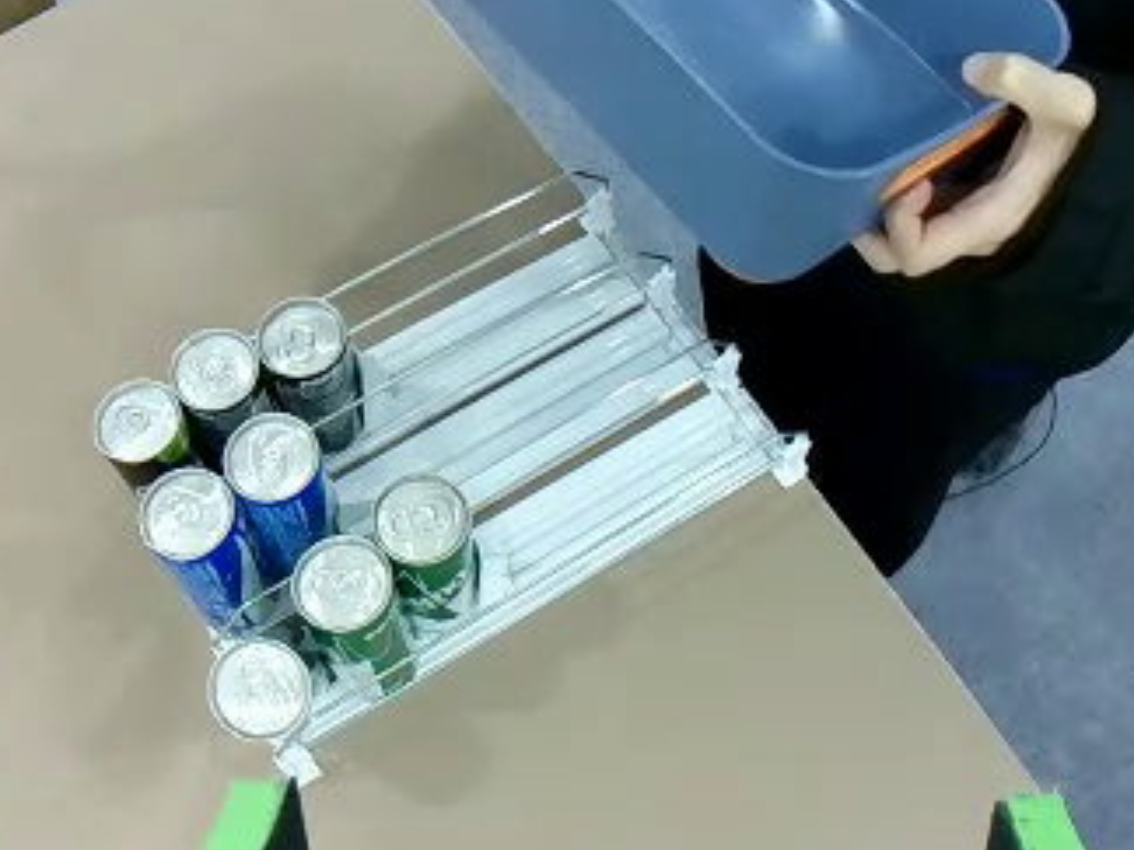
Which way should the camera pan to bring the blue can located at (187,515) to the centre of the view, right or left? Answer in JSON. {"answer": "left"}
From the point of view of a person staring straight into this camera, is the blue can located at (187,515) toward their right or left? Answer in JSON. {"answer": "right"}
Suppose the dark can located at (313,365) moved straight down the image without any sideways drift. Would it end up in the right half of the frame? Answer in JSON. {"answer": "no"}
